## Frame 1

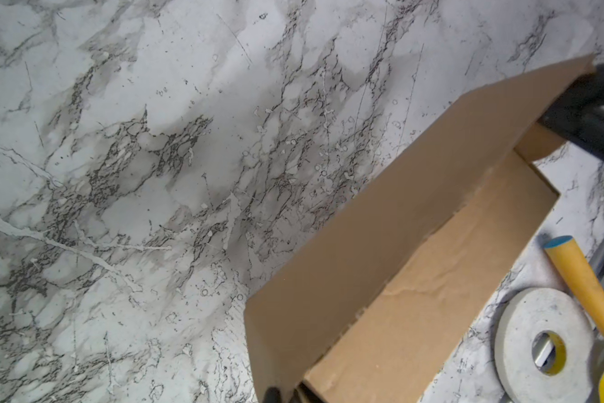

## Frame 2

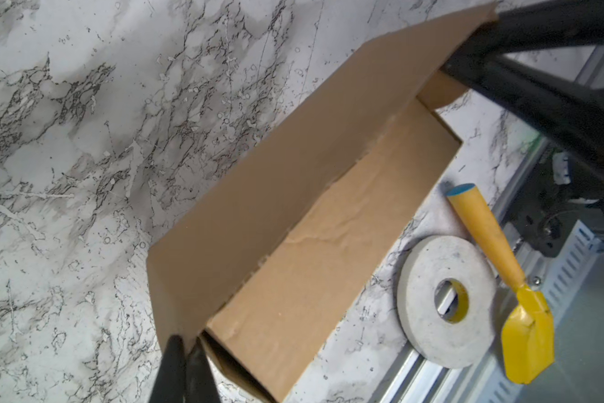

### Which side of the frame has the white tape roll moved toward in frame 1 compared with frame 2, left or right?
Right

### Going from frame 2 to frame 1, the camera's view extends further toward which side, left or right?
Left

